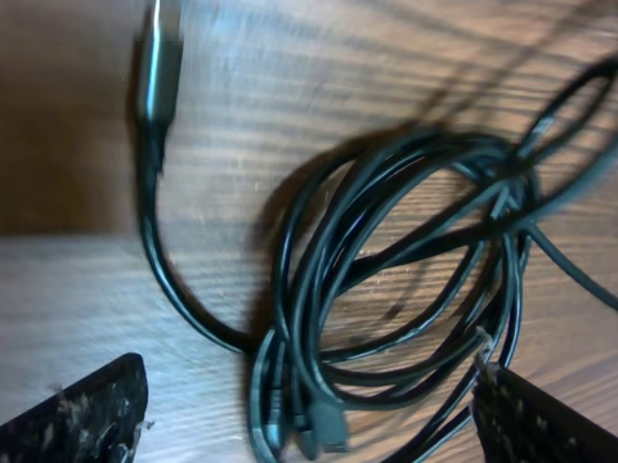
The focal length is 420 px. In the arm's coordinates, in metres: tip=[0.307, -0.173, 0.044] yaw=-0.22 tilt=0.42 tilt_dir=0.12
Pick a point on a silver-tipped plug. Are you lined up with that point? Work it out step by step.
Silver-tipped plug: pixel (159, 64)
Where the gripper would land: (251, 283)
Error right in the image ≈ -0.024 m
Error up in the image ≈ 0.069 m
Image right, in the arm's axes = (cos(yaw), sin(yaw)) = (cos(-0.22), sin(-0.22)) = (0.976, -0.218)
Image up, in the arm's axes = (-sin(yaw), cos(yaw)) = (0.218, 0.976)
Move = error right · image right + error up · image up = -0.024 · (0.976, -0.218) + 0.069 · (0.218, 0.976) = (-0.008, 0.073) m
Target = tip + move = (0.307, -0.173) + (-0.008, 0.073) = (0.299, -0.100) m
Distance to move = √((-0.008)² + 0.073²) = 0.073 m
Lined up (within 0.02 m)? 0.073 ≥ 0.02, so no
